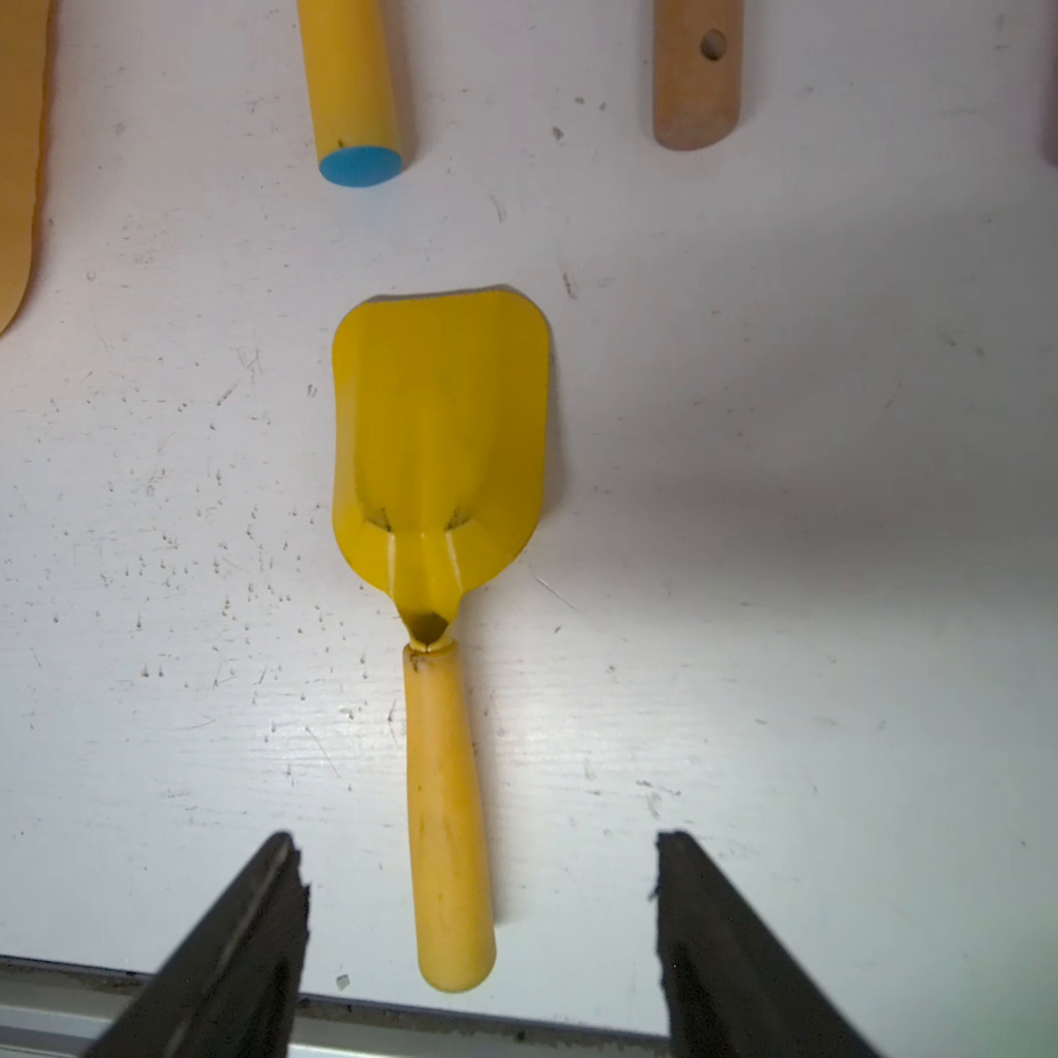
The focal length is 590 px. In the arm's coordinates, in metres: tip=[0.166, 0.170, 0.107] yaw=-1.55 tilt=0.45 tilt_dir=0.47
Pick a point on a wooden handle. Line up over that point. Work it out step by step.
Wooden handle: pixel (444, 799)
Going straight down, the gripper lands at: (537, 674)
Error right in the image ≈ -0.024 m
Error up in the image ≈ -0.029 m
Image right, in the arm's axes = (cos(yaw), sin(yaw)) = (cos(-1.55), sin(-1.55)) = (0.021, -1.000)
Image up, in the arm's axes = (-sin(yaw), cos(yaw)) = (1.000, 0.021)
Move = error right × image right + error up × image up = -0.024 × (0.021, -1.000) + (-0.029) × (1.000, 0.021) = (-0.030, 0.023) m
New position = tip + move = (0.166, 0.170) + (-0.030, 0.023) = (0.136, 0.193) m
Distance to move = √((-0.030)² + 0.023²) = 0.038 m
Already lined up (within 0.02 m)? 0.038 ≥ 0.02, so no
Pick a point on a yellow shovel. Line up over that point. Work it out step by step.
Yellow shovel: pixel (438, 361)
Going straight down, the gripper lands at: (537, 674)
Error right in the image ≈ -0.029 m
Error up in the image ≈ 0.091 m
Image right, in the arm's axes = (cos(yaw), sin(yaw)) = (cos(-1.55), sin(-1.55)) = (0.021, -1.000)
Image up, in the arm's axes = (-sin(yaw), cos(yaw)) = (1.000, 0.021)
Move = error right × image right + error up × image up = -0.029 × (0.021, -1.000) + 0.091 × (1.000, 0.021) = (0.090, 0.031) m
New position = tip + move = (0.166, 0.170) + (0.090, 0.031) = (0.256, 0.201) m
Distance to move = √(0.090² + 0.031²) = 0.095 m
Already lined up (within 0.02 m)? 0.095 ≥ 0.02, so no
